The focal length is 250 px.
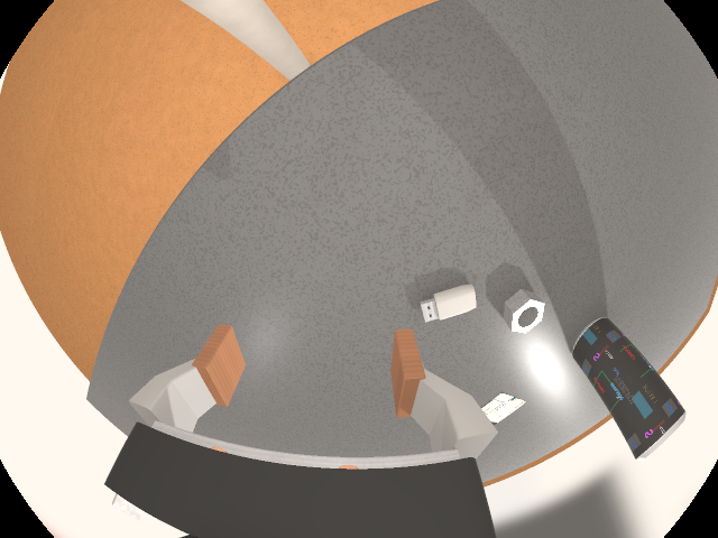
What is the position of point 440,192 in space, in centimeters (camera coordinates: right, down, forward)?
(4.2, -4.0, 12.2)

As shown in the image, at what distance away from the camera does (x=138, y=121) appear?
66.0 centimetres

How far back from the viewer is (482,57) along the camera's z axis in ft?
0.285

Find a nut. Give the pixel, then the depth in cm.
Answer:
[518,306], 13.8 cm

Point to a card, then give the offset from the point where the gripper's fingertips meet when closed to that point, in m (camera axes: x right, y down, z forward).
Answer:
(502, 407), offset (0.170, 0.111, 0.108)

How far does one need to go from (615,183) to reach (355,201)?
0.189 metres

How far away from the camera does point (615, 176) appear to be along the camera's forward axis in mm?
104

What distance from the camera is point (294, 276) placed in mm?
146

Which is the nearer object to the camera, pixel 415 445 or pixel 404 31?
pixel 404 31

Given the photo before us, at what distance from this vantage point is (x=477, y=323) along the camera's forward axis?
0.158 meters

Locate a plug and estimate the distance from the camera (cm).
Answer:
(449, 303), 14.1 cm

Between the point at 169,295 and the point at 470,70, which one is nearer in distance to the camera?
the point at 470,70

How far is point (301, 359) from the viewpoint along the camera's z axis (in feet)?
0.580

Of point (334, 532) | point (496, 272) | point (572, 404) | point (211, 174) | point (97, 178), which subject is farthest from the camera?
point (97, 178)

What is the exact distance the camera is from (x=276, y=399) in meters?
0.204

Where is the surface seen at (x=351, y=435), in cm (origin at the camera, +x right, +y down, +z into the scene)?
(-0.8, 17.8, 23.0)

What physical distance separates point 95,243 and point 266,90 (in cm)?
136.6

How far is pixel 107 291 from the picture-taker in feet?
3.508

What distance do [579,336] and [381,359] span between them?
0.606 ft

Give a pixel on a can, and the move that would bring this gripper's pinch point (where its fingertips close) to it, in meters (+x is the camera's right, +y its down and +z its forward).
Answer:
(608,377), offset (0.218, 0.052, 0.016)

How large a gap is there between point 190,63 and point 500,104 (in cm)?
111.0
